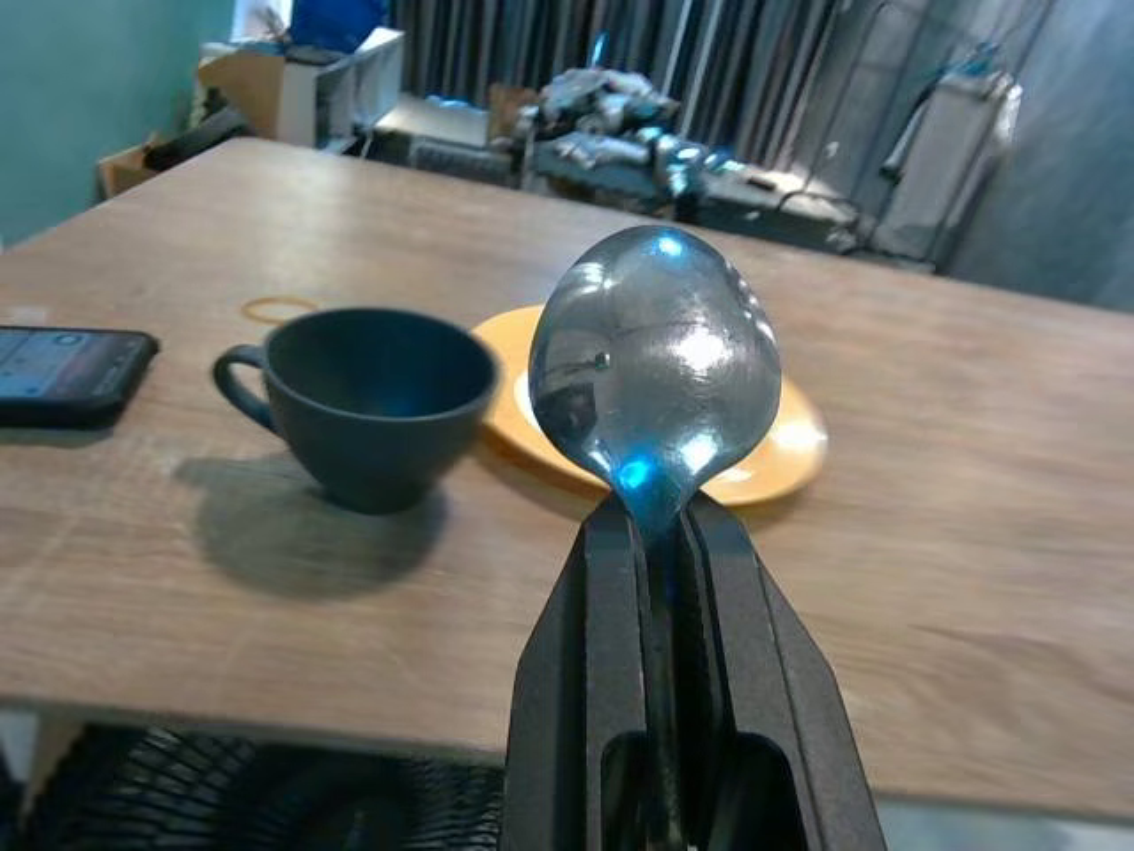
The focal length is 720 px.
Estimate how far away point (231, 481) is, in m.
0.31
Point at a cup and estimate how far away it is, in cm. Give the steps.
Position in the image: (371, 403)
Opposite edges: (297, 317), (451, 466)
Size in pixels = √((451 - 297)² + (466 - 317)²) = 214 px
Real size ≈ 9.4 cm
Distance = focal length · real size / size in pixels = 720 · 9.4 / 214 = 31.6 cm
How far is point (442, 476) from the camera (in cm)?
30.0
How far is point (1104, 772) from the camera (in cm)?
27.6
